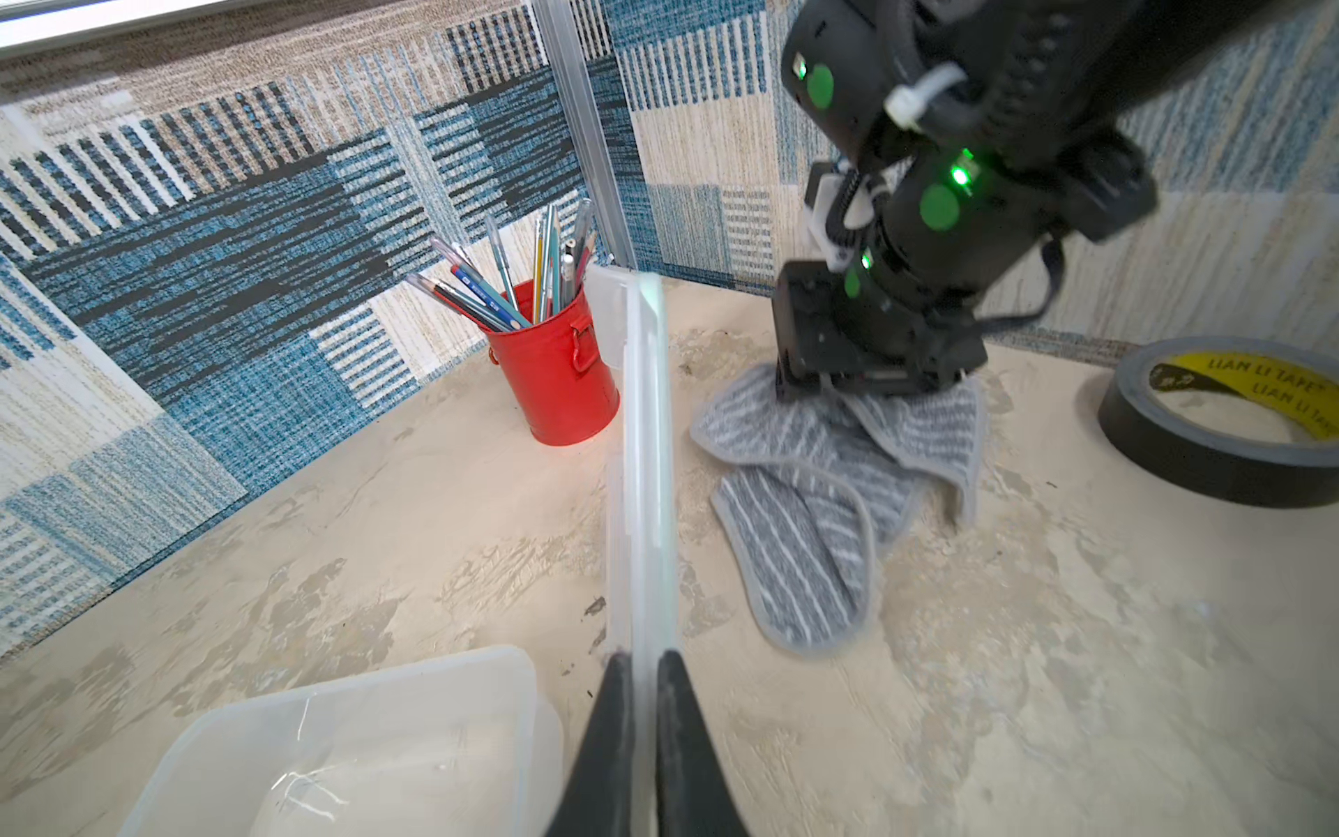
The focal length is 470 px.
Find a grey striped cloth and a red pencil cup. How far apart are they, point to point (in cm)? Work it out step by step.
Grey striped cloth: at (834, 457), depth ≈ 30.2 cm
Red pencil cup: at (560, 379), depth ≈ 39.0 cm
Difference across the image ≈ 20.0 cm
Depth difference = 39.0 - 30.2 = 8.8 cm
Total distance = √(difference across the image² + depth difference²) = √(20.0² + 8.8²) = 21.9 cm
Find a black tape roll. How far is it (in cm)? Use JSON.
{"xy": [1188, 460], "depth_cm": 25.5}
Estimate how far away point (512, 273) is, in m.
0.656
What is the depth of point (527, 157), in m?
0.622
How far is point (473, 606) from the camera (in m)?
0.322
